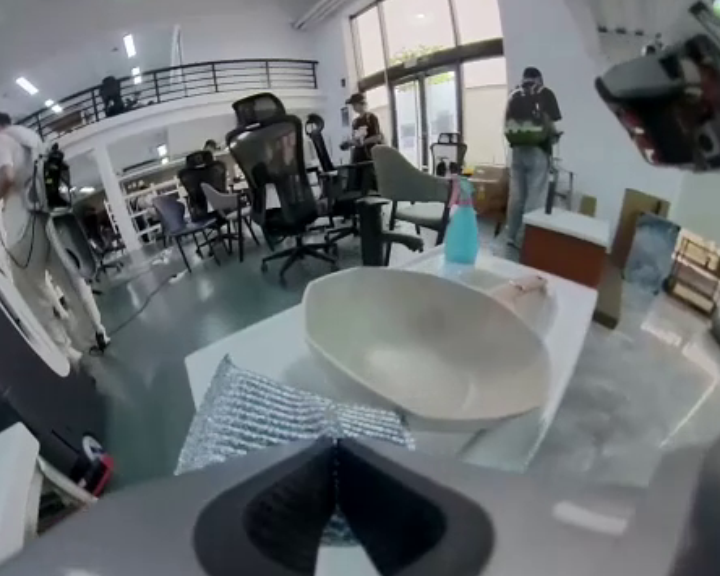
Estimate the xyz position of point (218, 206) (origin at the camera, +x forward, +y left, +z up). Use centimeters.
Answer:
(202.3, 130.4, 79.5)

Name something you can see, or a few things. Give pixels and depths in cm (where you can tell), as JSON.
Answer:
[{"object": "scrubber", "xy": [291, 419]}, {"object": "pan", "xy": [420, 343], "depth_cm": 39.7}]

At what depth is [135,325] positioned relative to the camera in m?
1.340

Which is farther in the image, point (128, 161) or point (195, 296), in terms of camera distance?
point (128, 161)

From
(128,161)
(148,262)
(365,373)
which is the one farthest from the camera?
(128,161)

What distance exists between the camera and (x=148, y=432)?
65.4cm

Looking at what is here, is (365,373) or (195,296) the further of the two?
(195,296)

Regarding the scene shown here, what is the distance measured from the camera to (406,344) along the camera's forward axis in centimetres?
39.2

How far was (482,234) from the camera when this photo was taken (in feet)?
8.464

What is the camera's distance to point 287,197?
4.795 feet

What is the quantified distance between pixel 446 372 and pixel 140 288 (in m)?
2.910

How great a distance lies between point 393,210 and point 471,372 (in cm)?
131.6

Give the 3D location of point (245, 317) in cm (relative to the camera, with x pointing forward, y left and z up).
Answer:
(136.0, 69.0, -16.9)

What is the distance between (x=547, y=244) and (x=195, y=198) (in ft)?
9.775

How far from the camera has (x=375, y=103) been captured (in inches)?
191.90

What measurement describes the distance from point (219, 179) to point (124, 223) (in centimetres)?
351.8

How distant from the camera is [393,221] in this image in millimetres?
1546

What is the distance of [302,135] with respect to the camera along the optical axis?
4.297 ft
